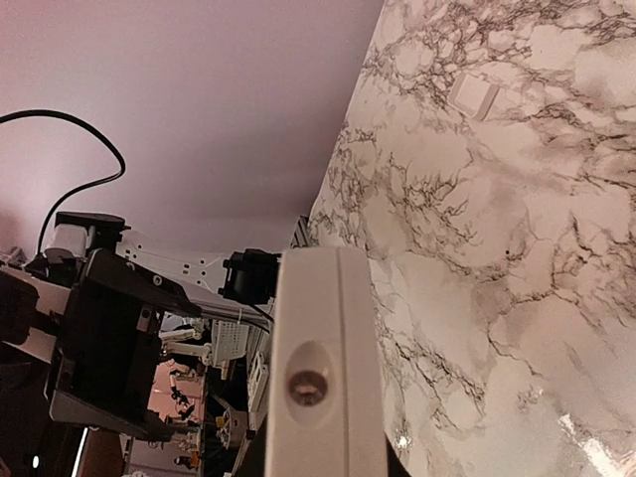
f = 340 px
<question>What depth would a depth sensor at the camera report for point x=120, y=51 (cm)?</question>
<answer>Its depth is about 54.3 cm.</answer>
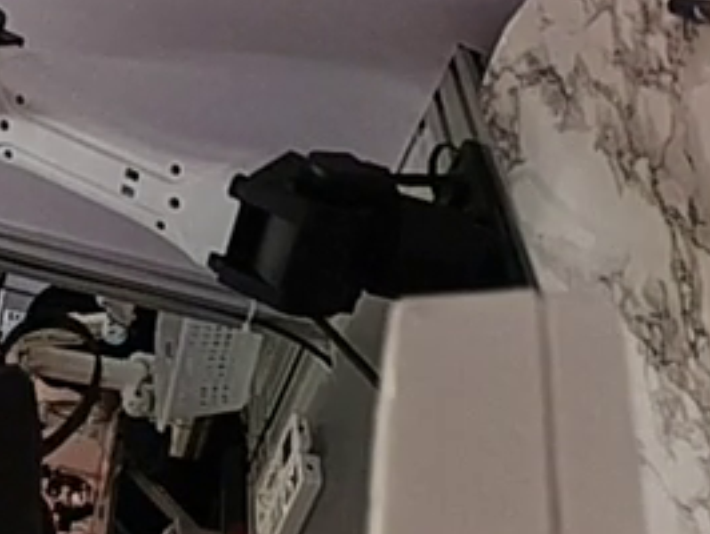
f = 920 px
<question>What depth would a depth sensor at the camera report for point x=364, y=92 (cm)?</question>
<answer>Its depth is about 70.9 cm.</answer>
